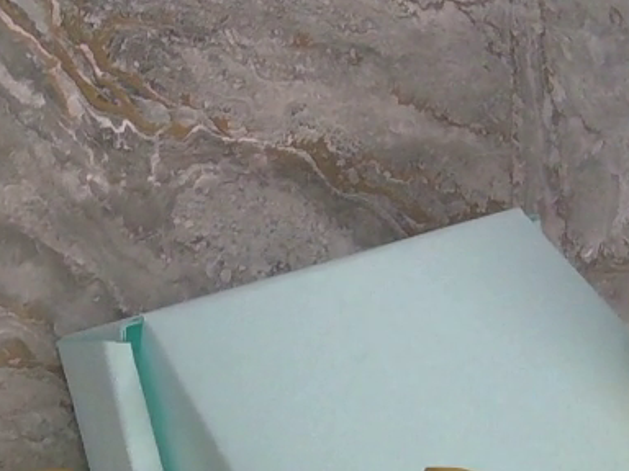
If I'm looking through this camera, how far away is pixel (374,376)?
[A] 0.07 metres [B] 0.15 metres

[B]

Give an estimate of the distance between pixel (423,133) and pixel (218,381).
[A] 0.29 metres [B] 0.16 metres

[B]

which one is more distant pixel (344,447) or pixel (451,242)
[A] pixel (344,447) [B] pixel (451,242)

[B]

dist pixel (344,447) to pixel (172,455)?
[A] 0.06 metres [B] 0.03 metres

[B]

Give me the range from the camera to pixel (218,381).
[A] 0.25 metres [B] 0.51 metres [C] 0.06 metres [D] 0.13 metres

[D]

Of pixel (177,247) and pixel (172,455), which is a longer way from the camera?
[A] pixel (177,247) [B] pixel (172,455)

[A]

